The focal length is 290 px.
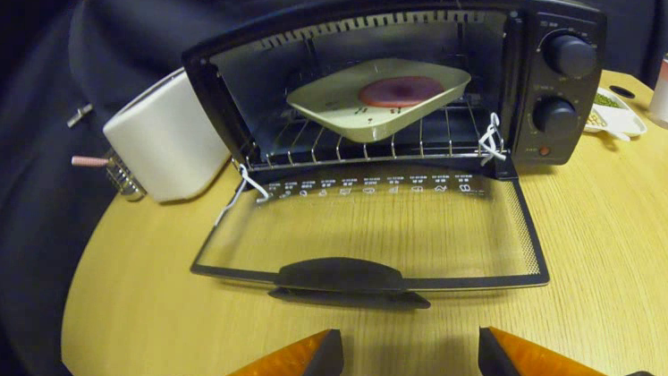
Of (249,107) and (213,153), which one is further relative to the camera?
(213,153)

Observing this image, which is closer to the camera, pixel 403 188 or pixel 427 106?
pixel 427 106

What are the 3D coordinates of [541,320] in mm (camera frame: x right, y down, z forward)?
(140, 105, 145)

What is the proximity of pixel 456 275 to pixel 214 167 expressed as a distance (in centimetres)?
31.4

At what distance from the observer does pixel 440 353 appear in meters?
0.155

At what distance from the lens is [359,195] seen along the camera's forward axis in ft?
0.929

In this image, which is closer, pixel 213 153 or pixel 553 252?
pixel 553 252

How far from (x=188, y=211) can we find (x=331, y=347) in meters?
0.311

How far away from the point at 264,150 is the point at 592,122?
399 mm

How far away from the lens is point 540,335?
138 mm

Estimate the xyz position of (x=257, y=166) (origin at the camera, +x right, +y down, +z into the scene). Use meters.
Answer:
(-0.081, -0.026, 0.299)

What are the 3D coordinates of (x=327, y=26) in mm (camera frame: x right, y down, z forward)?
(-12, -124, 170)

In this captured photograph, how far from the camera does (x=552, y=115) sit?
172 millimetres

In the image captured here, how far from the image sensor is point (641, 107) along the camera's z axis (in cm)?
26.8

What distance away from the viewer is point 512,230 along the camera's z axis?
205 millimetres

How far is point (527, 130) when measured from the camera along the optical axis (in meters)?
0.198

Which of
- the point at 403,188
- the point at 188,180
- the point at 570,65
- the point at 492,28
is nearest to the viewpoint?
the point at 570,65

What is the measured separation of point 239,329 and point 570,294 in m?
0.272

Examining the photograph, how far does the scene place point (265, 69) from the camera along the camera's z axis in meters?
0.294

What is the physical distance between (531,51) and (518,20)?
28 mm

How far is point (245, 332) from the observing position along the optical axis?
0.211 metres

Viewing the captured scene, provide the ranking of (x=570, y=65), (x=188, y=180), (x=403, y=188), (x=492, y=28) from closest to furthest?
(x=570, y=65) < (x=492, y=28) < (x=403, y=188) < (x=188, y=180)

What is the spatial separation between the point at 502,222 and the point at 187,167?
34.3 cm
